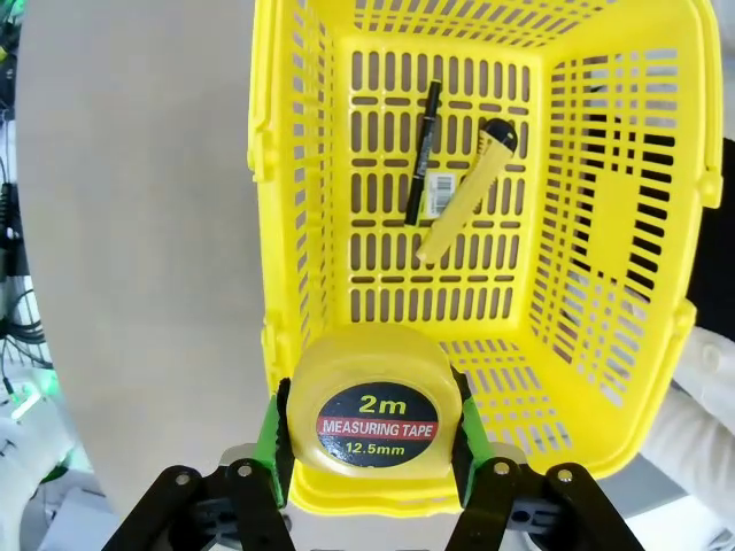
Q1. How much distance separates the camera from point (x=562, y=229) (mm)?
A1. Its depth is about 335 mm.

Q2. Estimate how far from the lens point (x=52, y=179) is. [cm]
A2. Roughly 33.1 cm from the viewpoint.

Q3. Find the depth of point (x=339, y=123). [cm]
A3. 33.4 cm or so.

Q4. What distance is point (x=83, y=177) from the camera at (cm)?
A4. It's 33.5 cm away.

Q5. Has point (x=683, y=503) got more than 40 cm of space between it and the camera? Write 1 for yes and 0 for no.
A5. 1

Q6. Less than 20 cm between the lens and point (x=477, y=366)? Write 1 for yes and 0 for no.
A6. 0

